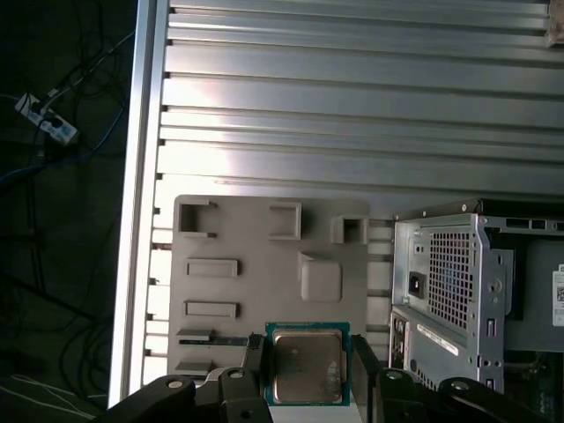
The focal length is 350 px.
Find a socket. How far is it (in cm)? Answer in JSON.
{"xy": [63, 132], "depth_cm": 122.5}
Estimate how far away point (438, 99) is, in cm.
40.9
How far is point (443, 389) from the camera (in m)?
0.104
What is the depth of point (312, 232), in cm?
39.1
